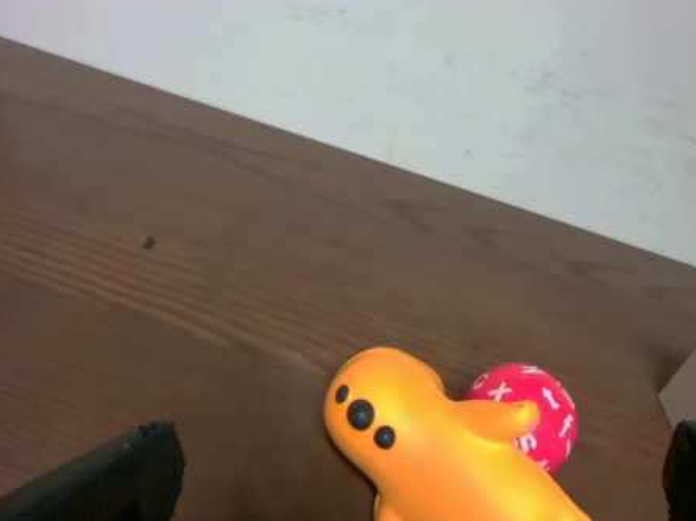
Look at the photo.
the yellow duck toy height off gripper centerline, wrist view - 11.0 centimetres down
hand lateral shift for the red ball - 5.4 centimetres right
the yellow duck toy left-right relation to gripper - Right
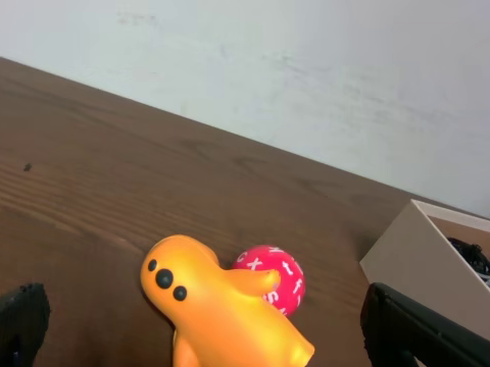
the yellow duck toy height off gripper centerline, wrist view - 11.0 centimetres down
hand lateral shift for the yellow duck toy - 2.3 centimetres right
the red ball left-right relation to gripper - Right
